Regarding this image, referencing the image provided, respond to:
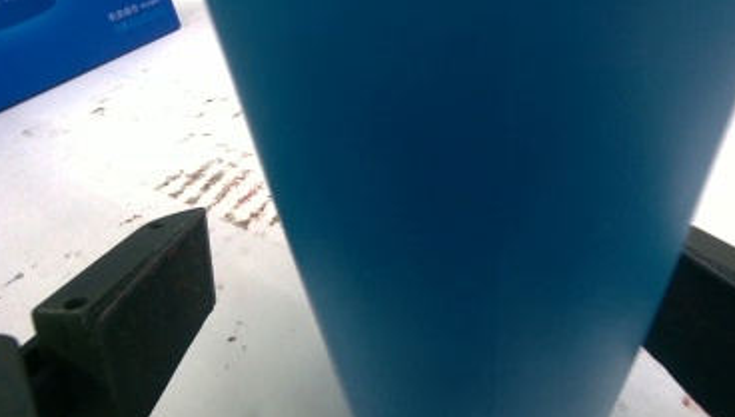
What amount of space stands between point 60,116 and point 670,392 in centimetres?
33.1

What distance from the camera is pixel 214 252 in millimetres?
160

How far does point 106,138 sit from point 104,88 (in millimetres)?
81

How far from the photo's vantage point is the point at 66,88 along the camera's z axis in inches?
12.13

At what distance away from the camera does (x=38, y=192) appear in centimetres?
20.8

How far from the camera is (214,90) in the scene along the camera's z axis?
270mm

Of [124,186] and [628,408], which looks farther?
[124,186]

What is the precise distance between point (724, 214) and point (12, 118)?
1.246 ft

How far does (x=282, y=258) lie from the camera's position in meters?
0.154

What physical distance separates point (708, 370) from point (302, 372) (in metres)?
0.090

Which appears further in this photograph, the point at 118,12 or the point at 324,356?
the point at 118,12

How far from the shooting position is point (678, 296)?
0.236 ft

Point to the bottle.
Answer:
[502,180]

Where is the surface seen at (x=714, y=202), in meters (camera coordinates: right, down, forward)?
(0.117, -0.002, 0.145)

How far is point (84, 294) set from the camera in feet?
0.203

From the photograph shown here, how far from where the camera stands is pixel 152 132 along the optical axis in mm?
239

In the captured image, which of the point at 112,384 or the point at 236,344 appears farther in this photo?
the point at 236,344

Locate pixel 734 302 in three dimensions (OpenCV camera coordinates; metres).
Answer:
(0.053, 0.014, 0.063)
